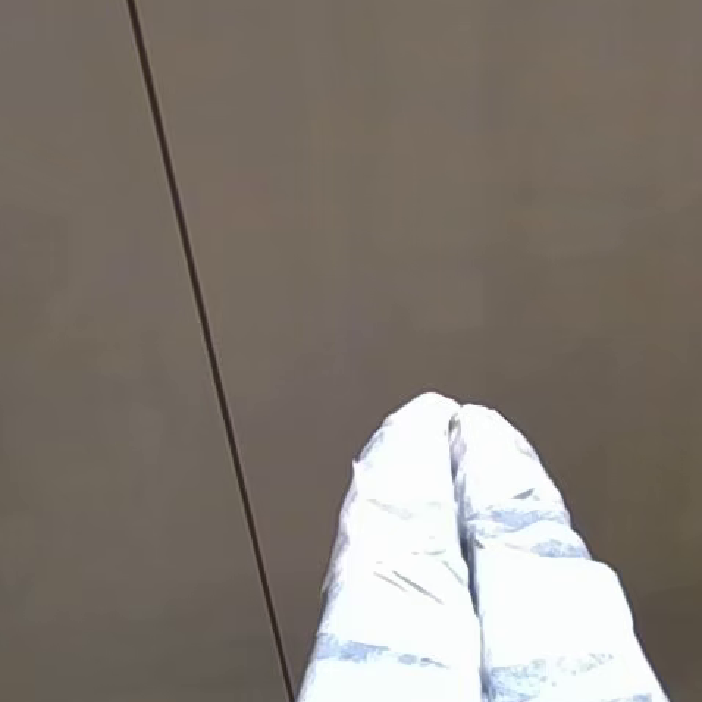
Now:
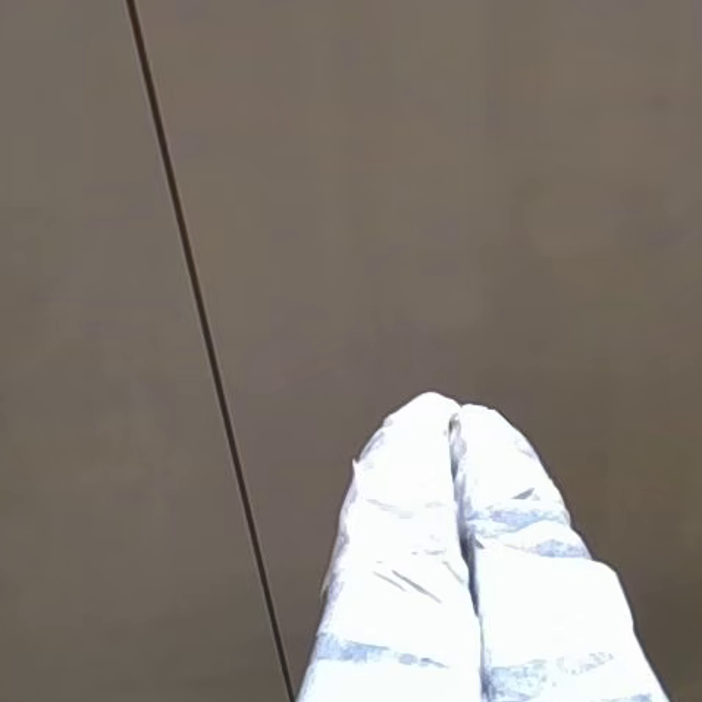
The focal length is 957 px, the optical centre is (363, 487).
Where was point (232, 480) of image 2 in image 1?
[232, 481]
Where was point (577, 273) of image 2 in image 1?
[576, 275]
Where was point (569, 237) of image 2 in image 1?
[568, 238]
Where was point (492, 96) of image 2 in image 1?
[491, 97]
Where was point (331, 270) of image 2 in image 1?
[330, 272]
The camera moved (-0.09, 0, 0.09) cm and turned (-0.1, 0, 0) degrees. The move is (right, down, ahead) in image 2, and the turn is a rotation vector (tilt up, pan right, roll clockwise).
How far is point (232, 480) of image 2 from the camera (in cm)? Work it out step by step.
In image 1: (232, 481)
Lens distortion: small
Without the rotation = (232, 481) rotated by (0.1, 0, 0) degrees = (232, 479)
Shift in y = 479 − 480 = -1 px, too small to triangulate
Estimated depth ≈ 73.2 cm
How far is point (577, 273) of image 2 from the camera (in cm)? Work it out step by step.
In image 1: (576, 275)
Lens distortion: small
Without the rotation = (576, 275) rotated by (0.1, 0, 0) degrees = (576, 273)
Shift in x = 576 − 577 = -1 px, too small to triangulate
Estimated depth ≈ 63.0 cm
